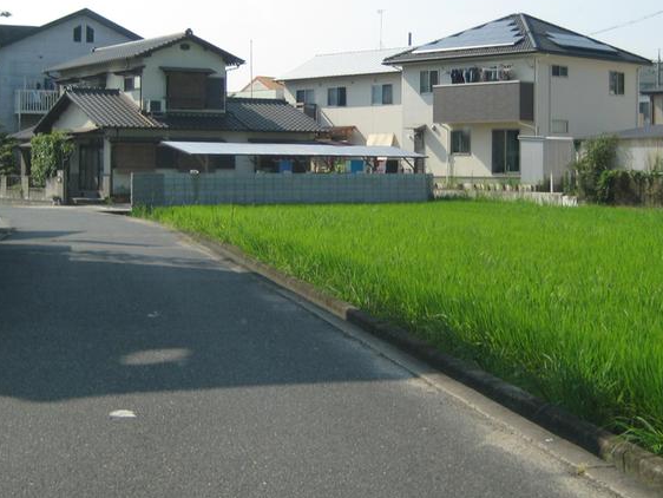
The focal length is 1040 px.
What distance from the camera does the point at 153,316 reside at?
1015 cm

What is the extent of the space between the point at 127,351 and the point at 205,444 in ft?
9.45

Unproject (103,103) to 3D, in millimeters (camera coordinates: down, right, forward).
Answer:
(-5823, -9059, 42007)

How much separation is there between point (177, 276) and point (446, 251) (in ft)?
11.8

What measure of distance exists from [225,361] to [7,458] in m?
2.67

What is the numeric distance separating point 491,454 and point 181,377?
103 inches

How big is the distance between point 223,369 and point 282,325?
2228mm

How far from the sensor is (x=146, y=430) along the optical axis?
19.2ft

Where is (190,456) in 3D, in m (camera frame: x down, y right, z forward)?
(1.03, -0.70, 5.33)

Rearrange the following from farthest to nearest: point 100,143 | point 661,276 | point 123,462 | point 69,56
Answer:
point 69,56, point 100,143, point 661,276, point 123,462

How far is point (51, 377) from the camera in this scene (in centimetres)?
727

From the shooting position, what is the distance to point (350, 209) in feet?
86.8

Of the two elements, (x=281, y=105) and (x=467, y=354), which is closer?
(x=467, y=354)

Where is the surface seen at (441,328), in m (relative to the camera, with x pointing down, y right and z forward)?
(0.62, 0.86, 8.07)

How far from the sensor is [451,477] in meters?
5.04

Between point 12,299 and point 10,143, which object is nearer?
point 12,299

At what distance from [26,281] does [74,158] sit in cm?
3109

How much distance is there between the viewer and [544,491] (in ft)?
15.8

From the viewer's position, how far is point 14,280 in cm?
1340

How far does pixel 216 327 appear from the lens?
952 cm

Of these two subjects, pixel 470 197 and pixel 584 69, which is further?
pixel 584 69

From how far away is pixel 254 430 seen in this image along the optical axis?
584 cm

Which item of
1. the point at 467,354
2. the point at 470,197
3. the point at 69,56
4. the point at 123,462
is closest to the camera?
the point at 123,462
